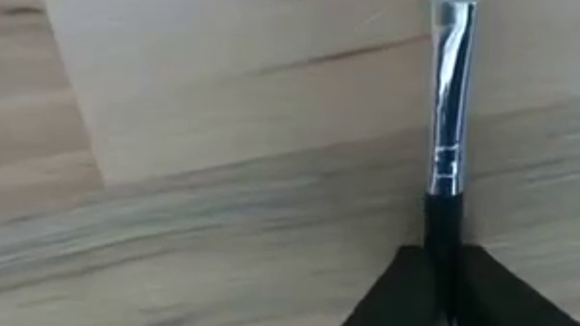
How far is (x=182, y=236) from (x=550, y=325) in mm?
60

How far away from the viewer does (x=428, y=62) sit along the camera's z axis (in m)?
0.091

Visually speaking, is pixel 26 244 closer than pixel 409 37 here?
No

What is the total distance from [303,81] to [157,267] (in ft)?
0.132

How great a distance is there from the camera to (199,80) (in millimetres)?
97

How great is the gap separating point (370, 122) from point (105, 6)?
42 millimetres

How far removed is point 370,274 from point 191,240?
30 millimetres

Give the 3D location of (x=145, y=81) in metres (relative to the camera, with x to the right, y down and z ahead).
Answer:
(-0.021, -0.012, 0.098)

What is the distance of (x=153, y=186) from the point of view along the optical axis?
10.4cm

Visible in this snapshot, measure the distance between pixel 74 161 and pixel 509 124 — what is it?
68 mm

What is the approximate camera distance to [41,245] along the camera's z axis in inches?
4.32

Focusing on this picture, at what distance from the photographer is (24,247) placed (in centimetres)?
11.0

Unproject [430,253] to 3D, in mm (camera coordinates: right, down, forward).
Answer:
(23, 15, 100)

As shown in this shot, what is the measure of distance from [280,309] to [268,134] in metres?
0.031

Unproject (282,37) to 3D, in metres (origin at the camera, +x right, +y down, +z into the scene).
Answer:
(-0.001, -0.018, 0.093)

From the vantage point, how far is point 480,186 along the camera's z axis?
9.6cm

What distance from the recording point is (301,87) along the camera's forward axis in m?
0.095

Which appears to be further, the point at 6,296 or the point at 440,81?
the point at 6,296

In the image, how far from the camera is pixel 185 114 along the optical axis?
0.324 ft

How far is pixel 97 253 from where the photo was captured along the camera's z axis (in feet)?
0.357
